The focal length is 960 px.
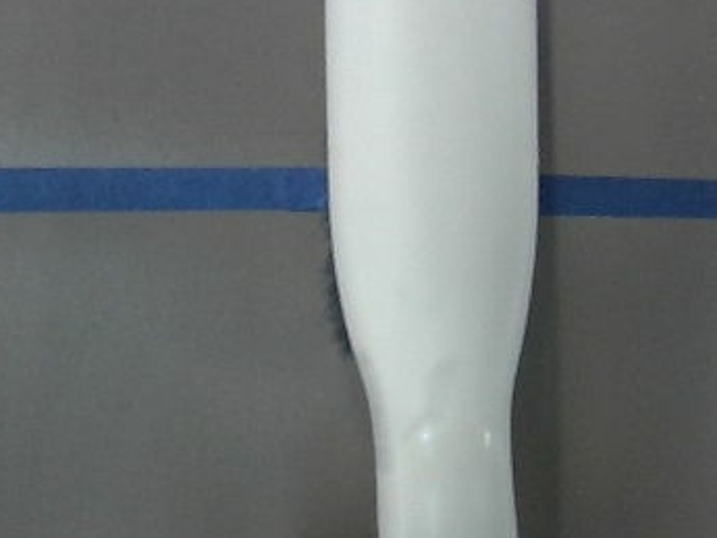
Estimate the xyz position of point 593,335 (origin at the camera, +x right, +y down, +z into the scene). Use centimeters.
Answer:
(5.9, 1.7, 24.2)

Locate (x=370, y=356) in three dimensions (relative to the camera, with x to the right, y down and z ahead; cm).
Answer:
(0.2, 1.6, 17.4)

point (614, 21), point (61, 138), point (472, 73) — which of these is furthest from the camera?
point (614, 21)

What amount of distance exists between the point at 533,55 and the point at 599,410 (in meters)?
0.099

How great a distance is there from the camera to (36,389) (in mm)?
221

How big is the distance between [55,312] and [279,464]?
2.47 inches

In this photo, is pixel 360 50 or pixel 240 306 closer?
pixel 360 50

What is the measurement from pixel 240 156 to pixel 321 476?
0.079 m

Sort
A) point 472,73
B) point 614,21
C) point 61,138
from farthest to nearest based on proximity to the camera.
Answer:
1. point 614,21
2. point 61,138
3. point 472,73

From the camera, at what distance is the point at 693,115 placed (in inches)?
9.71

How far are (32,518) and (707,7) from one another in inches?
8.16

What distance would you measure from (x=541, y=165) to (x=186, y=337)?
96 mm

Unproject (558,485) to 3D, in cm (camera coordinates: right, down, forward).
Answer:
(5.0, 5.5, 23.9)

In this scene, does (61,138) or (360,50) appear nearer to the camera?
(360,50)

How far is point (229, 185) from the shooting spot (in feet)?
0.750

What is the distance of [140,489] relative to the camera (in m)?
0.224

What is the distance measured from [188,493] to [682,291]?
0.134m

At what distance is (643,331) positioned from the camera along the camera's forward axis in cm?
24.4

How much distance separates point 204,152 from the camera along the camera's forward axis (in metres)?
0.228

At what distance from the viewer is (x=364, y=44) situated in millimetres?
178

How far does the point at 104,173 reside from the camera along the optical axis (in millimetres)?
224

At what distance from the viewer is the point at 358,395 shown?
23.2 cm

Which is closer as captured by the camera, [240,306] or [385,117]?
[385,117]
